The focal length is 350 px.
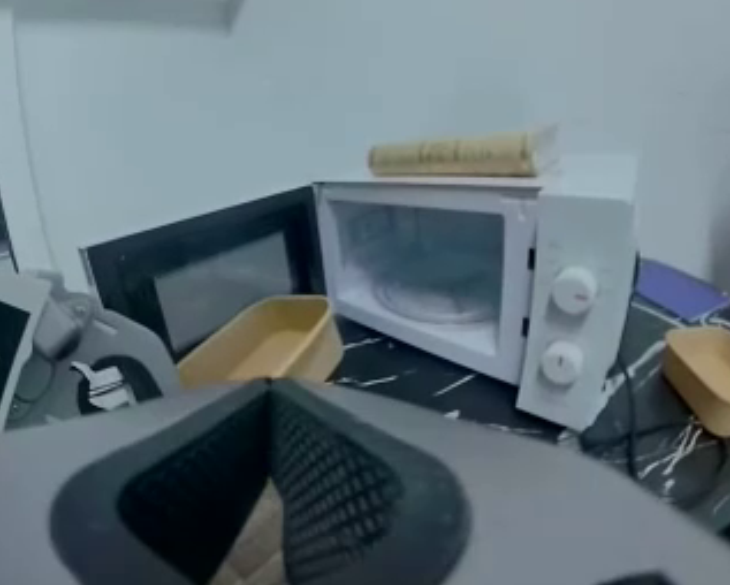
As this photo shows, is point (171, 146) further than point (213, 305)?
Yes

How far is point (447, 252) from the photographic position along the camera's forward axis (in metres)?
0.71

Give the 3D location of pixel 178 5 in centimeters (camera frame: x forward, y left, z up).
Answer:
(93.6, 70.4, 113.2)

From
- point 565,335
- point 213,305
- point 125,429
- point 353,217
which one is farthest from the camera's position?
point 353,217

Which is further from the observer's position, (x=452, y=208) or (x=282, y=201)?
(x=282, y=201)

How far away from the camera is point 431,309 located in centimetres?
54.4

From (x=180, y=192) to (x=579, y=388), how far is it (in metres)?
1.32

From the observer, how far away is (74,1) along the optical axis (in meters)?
0.63

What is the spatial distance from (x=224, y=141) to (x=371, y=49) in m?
0.73

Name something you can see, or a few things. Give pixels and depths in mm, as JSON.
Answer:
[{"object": "white microwave", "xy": [482, 284], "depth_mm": 591}, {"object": "marble table", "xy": [447, 388], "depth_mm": 475}]

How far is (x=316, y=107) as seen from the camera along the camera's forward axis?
1107mm

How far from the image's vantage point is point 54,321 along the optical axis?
13.8cm

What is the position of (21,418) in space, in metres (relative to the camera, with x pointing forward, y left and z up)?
(0.136, 0.179, -0.084)

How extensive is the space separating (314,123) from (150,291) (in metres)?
0.96

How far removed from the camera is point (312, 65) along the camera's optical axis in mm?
1040

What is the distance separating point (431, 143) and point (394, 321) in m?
0.26

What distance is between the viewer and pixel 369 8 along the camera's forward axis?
857 millimetres

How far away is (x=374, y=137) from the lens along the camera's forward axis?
104.9cm
